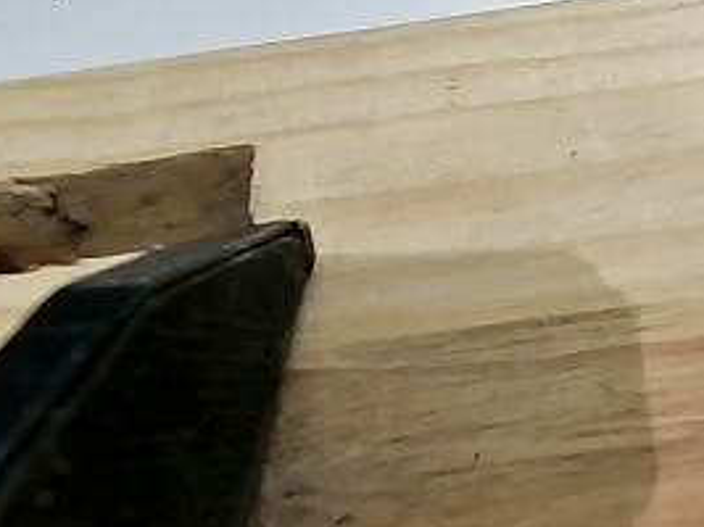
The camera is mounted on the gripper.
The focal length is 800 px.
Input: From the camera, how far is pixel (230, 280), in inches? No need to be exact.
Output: Roughly 3in.
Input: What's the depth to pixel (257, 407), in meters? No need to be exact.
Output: Roughly 0.09m.
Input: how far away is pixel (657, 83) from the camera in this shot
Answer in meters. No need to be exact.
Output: Roughly 0.11m.
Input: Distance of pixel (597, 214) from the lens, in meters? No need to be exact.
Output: Roughly 0.10m.
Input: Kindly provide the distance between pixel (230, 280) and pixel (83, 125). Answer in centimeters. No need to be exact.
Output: Roughly 6cm.
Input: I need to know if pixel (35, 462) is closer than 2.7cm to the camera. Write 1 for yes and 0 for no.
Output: 0
